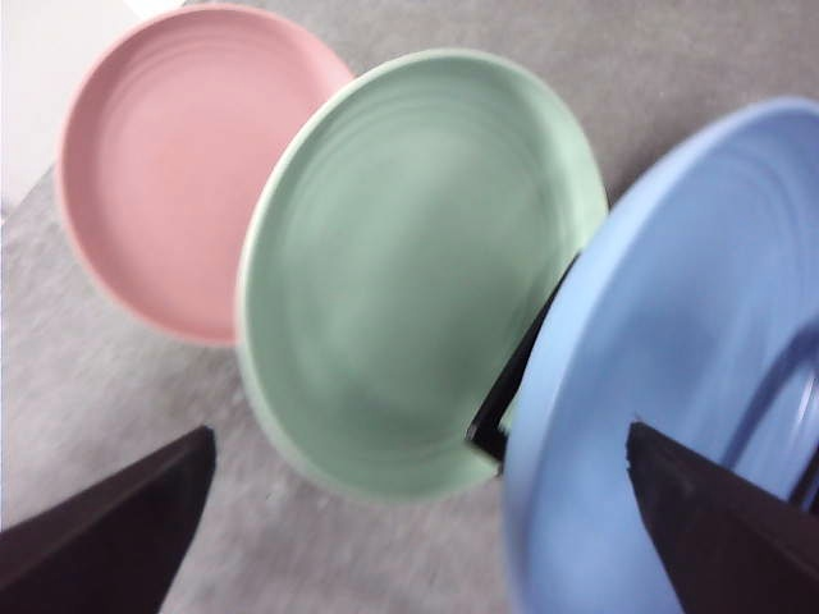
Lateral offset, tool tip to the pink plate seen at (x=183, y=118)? 0.140 meters left.
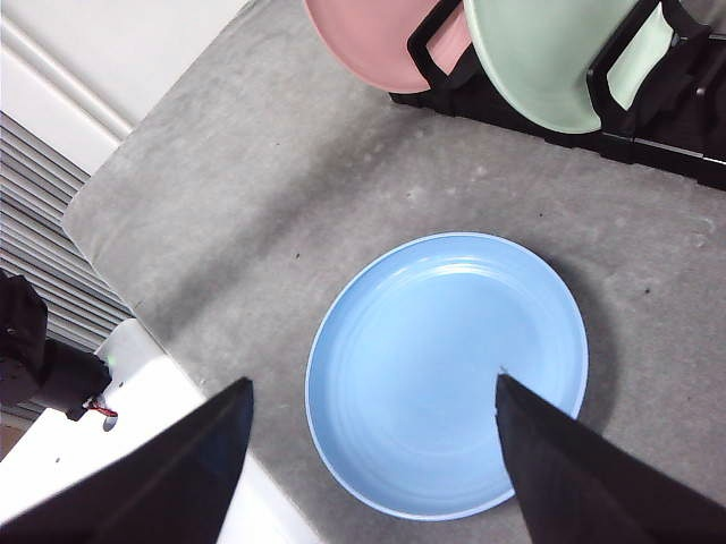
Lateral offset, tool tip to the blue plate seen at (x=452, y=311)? 0.058 meters right.
